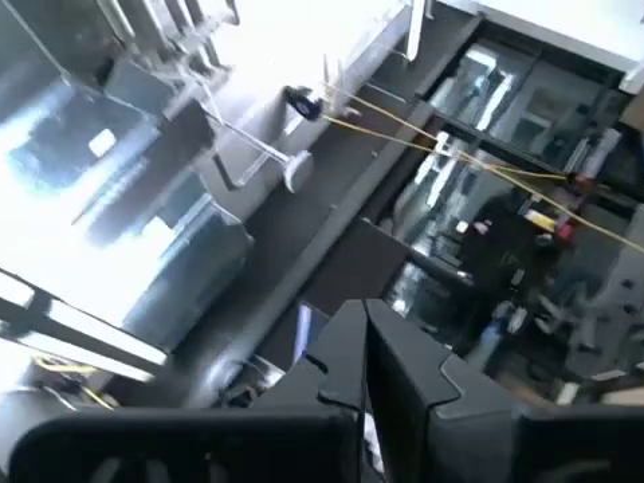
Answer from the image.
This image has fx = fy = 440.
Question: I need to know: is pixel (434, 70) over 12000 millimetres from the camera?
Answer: no

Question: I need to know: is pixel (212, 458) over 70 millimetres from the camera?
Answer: no

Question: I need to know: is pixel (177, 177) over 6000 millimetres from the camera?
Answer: no

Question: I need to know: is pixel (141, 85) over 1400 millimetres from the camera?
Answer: yes

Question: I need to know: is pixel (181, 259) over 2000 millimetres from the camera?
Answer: yes

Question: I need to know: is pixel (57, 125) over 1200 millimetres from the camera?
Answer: yes

